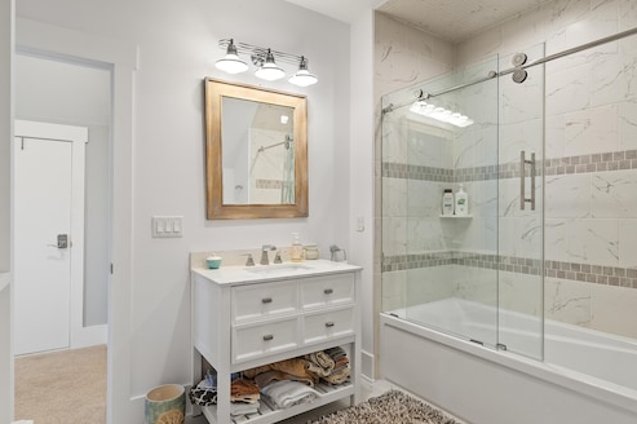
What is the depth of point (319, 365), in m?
2.184
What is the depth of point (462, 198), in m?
2.539
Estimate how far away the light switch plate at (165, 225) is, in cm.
211.9
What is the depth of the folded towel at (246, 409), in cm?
187.7
